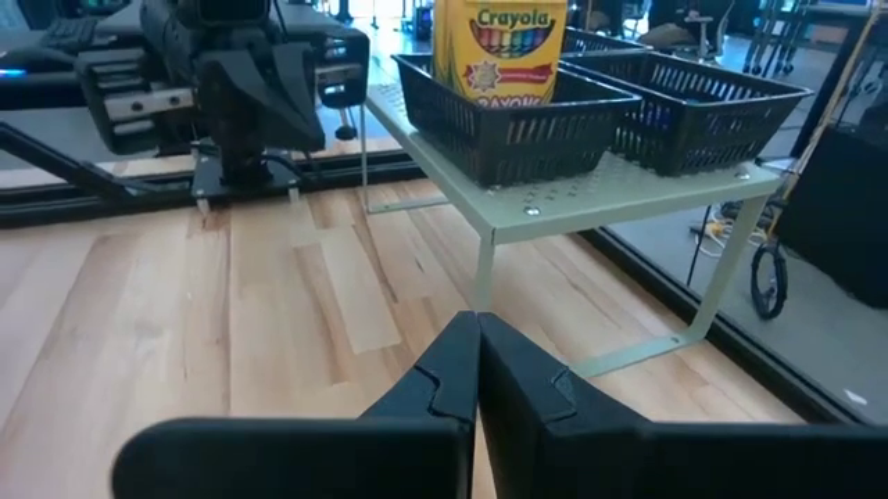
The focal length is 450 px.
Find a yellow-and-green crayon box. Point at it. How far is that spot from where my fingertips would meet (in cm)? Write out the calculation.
Where the fingertips would meet: pixel (483, 330), depth ~ 10.9 cm
Yellow-and-green crayon box: pixel (497, 35), depth ~ 28.2 cm
Forward = object depth - fingertip depth = 28.2 - 10.9 = 17.3 cm
Right of the fingertips ~ 2.6 cm
Down from the fingertips ~ -15.6 cm
Total distance = sqrt(forward**2 + right**2 + down**2) = sqrt(17.3**2 + 2.6**2 + (-15.6)**2) = 23.4 cm
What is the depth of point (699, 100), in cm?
36.2
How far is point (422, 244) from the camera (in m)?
0.505
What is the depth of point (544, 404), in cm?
6.3
